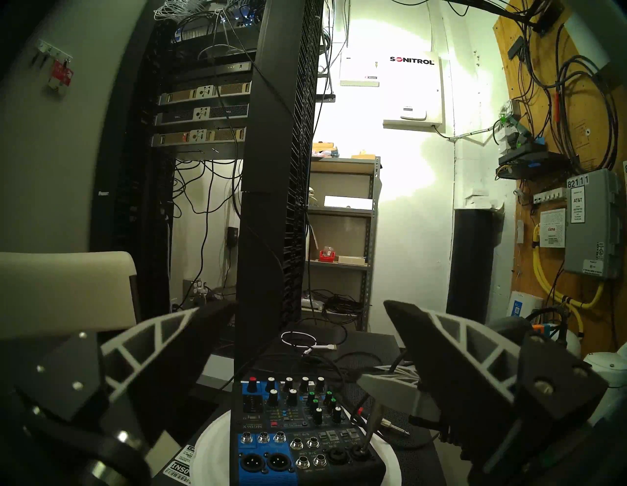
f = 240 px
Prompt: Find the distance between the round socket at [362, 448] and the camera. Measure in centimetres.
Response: About 21.2cm.

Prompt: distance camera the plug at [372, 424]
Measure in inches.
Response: About 8.2in.

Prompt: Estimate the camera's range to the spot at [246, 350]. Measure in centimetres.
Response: About 68.3cm.

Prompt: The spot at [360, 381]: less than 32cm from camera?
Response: Yes.

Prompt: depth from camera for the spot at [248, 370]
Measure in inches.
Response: About 18.1in.

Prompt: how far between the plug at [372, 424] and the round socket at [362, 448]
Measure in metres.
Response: About 0.035m.

